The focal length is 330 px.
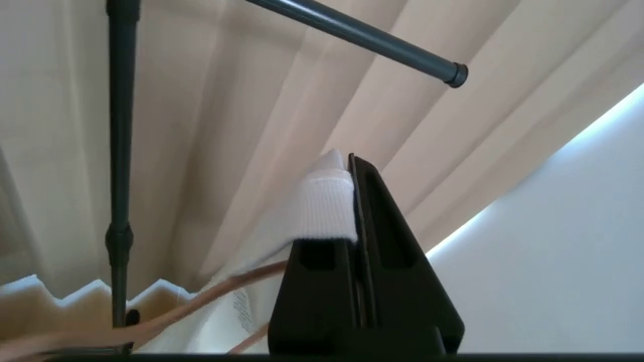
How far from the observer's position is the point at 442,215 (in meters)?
1.035

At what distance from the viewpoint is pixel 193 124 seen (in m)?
0.719

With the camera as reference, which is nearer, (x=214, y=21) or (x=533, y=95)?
(x=214, y=21)

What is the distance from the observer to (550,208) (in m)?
0.861

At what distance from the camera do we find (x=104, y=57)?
54.2 cm

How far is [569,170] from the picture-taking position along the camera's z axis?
0.830 meters

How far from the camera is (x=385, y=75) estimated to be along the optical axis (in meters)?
0.632

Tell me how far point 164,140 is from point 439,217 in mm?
821

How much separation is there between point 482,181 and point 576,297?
1.171ft

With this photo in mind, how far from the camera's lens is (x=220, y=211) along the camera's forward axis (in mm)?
892

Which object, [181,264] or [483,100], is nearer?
[483,100]

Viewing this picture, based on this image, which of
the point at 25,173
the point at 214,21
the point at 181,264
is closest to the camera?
the point at 214,21

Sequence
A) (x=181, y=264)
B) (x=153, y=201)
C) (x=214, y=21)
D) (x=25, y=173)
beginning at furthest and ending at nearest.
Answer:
1. (x=181, y=264)
2. (x=153, y=201)
3. (x=25, y=173)
4. (x=214, y=21)

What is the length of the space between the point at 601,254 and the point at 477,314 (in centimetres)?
38.5

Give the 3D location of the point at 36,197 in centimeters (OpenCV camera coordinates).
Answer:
(-65.2, 3.7, 72.3)

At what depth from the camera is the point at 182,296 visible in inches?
47.06

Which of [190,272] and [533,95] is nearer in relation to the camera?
[533,95]

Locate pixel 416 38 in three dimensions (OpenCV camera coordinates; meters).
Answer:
(0.164, -0.254, 0.576)

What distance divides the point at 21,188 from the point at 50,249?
10.08 inches

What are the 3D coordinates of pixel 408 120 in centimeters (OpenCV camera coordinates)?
(18.7, -13.6, 72.1)

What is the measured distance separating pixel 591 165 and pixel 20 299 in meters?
1.688

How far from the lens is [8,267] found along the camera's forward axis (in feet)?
3.120

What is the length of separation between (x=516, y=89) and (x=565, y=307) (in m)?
0.564
